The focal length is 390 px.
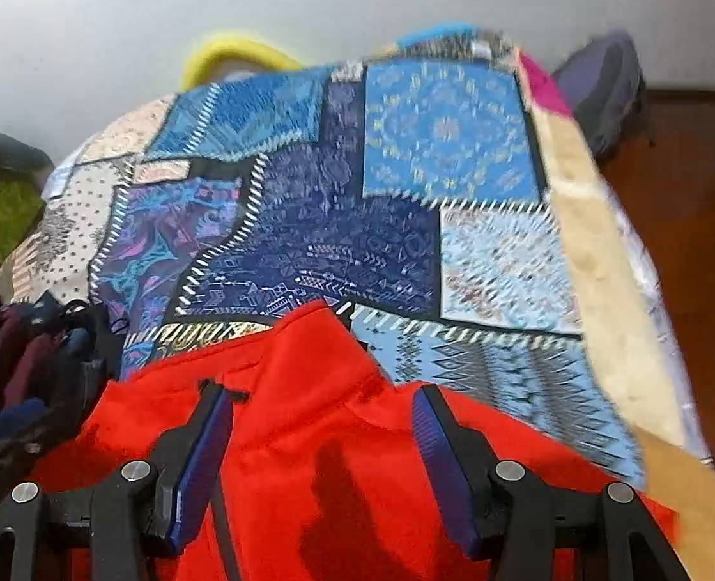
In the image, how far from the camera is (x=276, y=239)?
34.3 centimetres

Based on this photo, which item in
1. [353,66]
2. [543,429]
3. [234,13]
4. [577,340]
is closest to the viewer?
[543,429]

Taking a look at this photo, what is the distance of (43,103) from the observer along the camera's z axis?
948 millimetres

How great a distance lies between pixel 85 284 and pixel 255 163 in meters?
0.251

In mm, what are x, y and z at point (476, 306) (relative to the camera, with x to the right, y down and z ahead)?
(94, 12, 301)

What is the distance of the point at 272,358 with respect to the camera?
205 mm

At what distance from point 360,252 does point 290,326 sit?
0.133 metres

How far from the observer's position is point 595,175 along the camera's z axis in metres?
0.407

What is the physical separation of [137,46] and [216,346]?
1.200 meters

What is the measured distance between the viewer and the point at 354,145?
41.4cm

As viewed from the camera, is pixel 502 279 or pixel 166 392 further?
pixel 502 279

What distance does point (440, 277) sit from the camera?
31.9cm

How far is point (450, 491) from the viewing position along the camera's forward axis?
7.9 centimetres

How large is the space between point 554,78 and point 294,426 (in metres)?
1.230

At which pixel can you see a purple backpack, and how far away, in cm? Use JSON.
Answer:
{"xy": [605, 91], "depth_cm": 85.2}

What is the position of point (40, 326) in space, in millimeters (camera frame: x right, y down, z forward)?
(-291, 32, 275)

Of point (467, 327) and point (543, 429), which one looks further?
point (467, 327)

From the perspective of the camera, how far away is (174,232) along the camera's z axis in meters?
0.386
